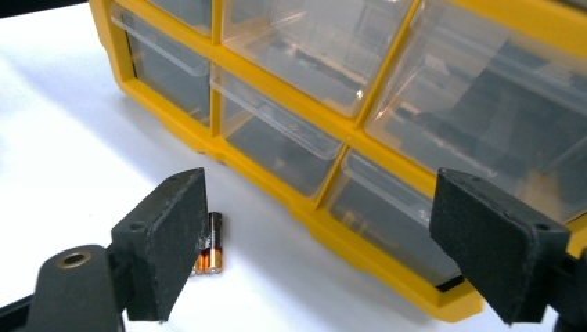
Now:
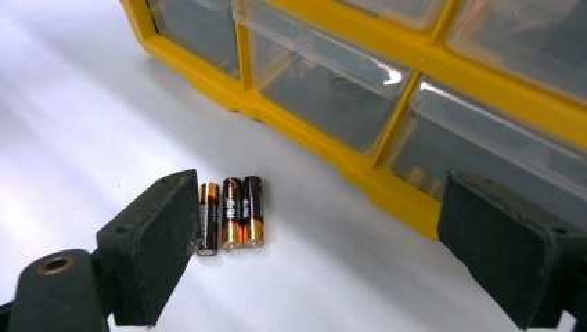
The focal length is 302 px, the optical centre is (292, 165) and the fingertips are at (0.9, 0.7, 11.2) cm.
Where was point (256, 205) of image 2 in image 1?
[217, 237]
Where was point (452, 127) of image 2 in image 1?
[369, 187]
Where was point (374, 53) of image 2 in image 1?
[316, 127]
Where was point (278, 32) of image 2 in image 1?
[245, 100]
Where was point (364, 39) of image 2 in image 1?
[309, 117]
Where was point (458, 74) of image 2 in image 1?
[373, 150]
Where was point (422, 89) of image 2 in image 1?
[350, 157]
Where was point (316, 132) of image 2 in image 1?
[270, 177]
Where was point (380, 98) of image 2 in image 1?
[319, 160]
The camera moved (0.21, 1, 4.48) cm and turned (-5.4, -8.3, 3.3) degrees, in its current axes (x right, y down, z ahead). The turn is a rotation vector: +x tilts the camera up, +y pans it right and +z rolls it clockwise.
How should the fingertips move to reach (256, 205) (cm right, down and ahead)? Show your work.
Match in image 1: (217, 237)
Lens distortion: small, but the parallax is too slight for a reliable depth
Estimated depth ≈ 20.4 cm
Right of the camera = (x - centre x) · depth / focal length = (256 - 292) · 20.4 / 302 = -2.4 cm
Down from the camera = (y - centre y) · depth / focal length = (205 - 165) · 20.4 / 302 = 2.7 cm
From the fingertips = (right, down, depth) - fingertips = (-2.4, 2.7, 20.4) - (0.9, 0.7, 11.2) = (-3.3, 2.0, 9.2) cm
Between the fingers? no
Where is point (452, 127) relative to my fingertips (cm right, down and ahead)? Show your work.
Match in image 1: (369, 187)
Lens distortion: small
With the camera's turn undone = (369, 187) rotated by (5.4, 8.3, -3.3) degrees = (418, 153)
Shift in x = 418 - 452 = -34 px
Pixels from centre = 418 - 292 = 126 px
Depth = (focal length · move right - pixels from centre · move ahead) / shift = (302 · 0.21 - 126 · 4.48) / (-34) = (63.42 - 564.48) / (-34) = -501.06 / (-34) = 14.7 cm
Right of the camera = (x - centre x) · depth / focal length = (452 - 292) · 14.7 / 302 = 7.8 cm
Down from the camera = (y - centre y) · depth / focal length = (127 - 165) · 14.7 / 302 = -1.8 cm
From the fingertips = (right, down, depth) - fingertips = (7.8, -1.8, 14.7) - (0.9, 0.7, 11.2) = (6.9, -2.5, 3.5) cm
Between the fingers? no
